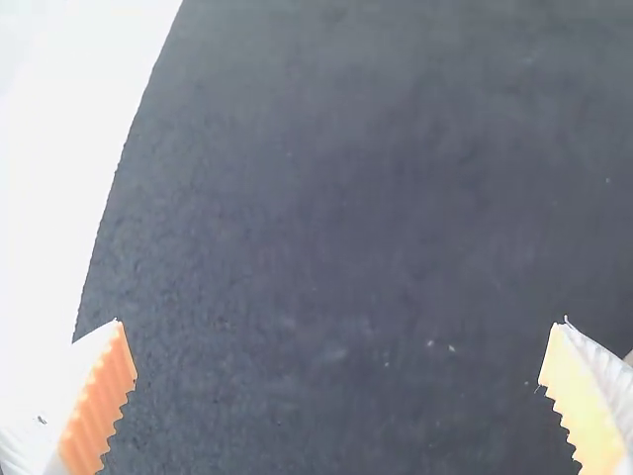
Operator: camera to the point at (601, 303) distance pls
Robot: Seen from the camera, the point at (601, 303) lies at a depth of 40.1 cm.
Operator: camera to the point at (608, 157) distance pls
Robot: Seen from the camera, the point at (608, 157) lies at a depth of 49.9 cm.
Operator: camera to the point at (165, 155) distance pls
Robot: Seen from the camera, the point at (165, 155) lies at a depth of 51.7 cm.
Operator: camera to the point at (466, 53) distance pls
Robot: Seen from the camera, the point at (466, 53) lies at a depth of 60.7 cm.
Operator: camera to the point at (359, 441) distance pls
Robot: Seen from the camera, the point at (359, 441) lies at a depth of 35.2 cm.
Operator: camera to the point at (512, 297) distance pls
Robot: Seen from the camera, the point at (512, 297) lies at a depth of 41.0 cm.
